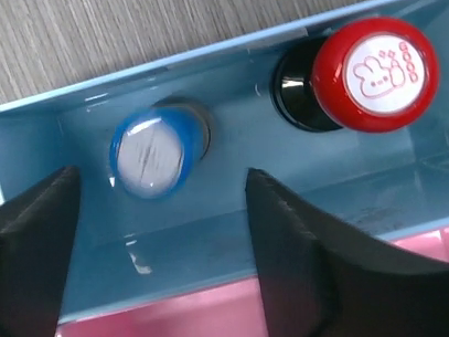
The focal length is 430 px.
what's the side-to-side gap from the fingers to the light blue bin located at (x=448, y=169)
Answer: Right: 116 mm.
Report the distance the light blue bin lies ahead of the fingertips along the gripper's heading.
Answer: 16 mm.
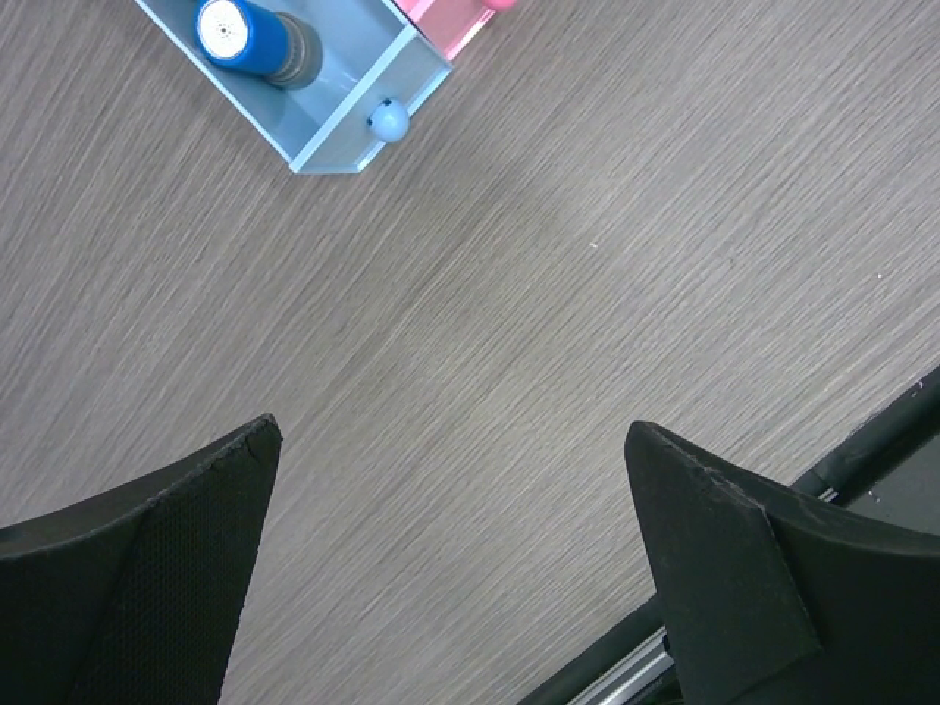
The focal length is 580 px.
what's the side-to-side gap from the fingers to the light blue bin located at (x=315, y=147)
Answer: Left: 59 mm.
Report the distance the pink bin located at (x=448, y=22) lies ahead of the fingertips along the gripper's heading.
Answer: 185 mm.
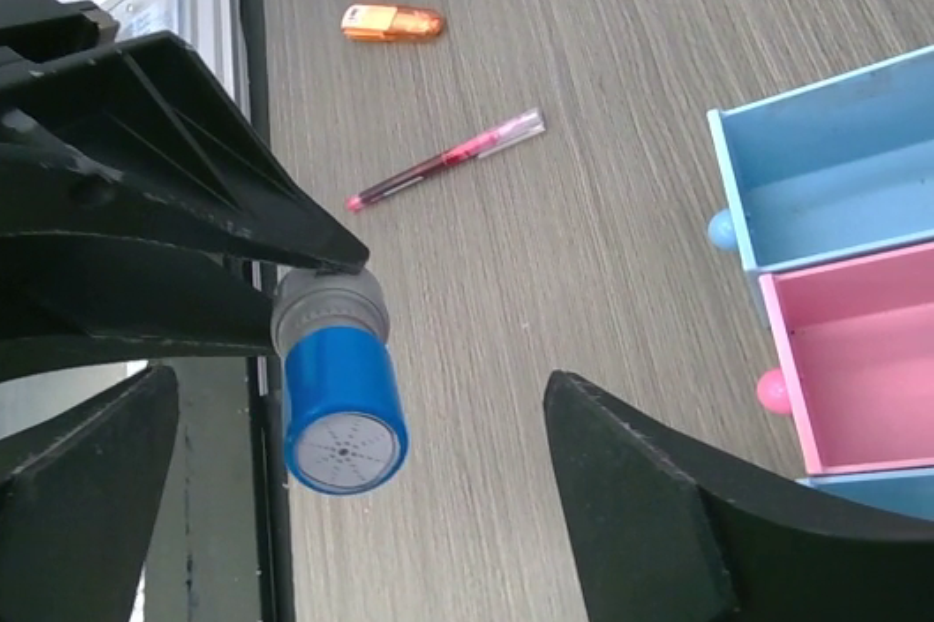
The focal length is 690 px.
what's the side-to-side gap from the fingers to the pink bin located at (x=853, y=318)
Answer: Right: 213 mm.
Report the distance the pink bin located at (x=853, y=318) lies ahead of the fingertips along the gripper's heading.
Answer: 104 mm.
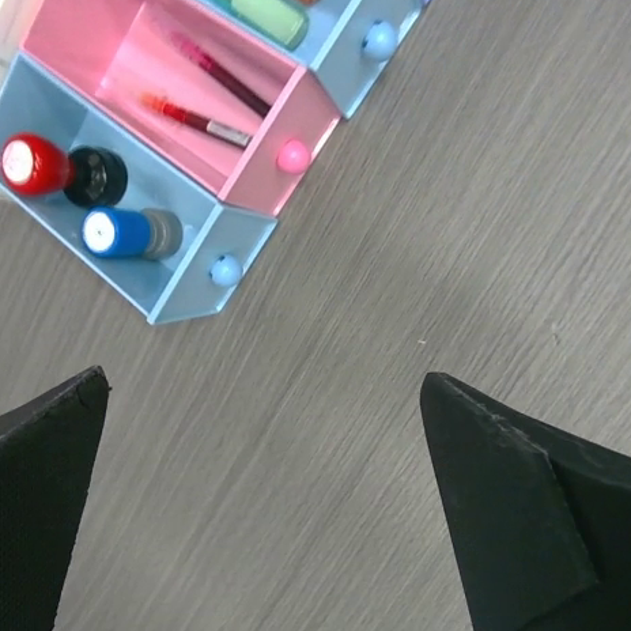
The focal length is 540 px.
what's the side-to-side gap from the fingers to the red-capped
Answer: Left: 136 mm.
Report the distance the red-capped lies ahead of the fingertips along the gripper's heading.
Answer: 175 mm.
